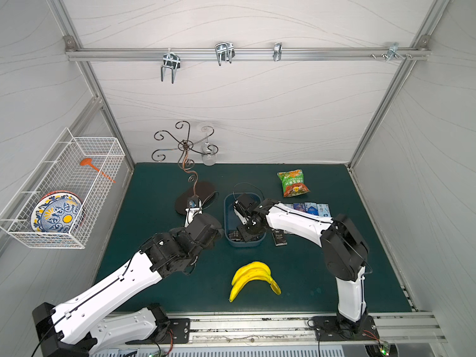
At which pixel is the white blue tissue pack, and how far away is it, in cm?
(323, 209), 102.6 cm
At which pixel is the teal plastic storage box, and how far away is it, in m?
(231, 221), 1.012 m
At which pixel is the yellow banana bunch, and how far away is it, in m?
(259, 271), 0.822 m
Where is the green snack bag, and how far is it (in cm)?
(293, 183), 109.7 cm
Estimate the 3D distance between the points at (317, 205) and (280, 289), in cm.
42.5
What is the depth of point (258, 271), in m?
0.819
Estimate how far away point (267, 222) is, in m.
0.667
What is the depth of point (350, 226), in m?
0.536
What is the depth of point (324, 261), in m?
0.539
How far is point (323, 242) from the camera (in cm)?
50.5
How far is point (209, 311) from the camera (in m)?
0.807
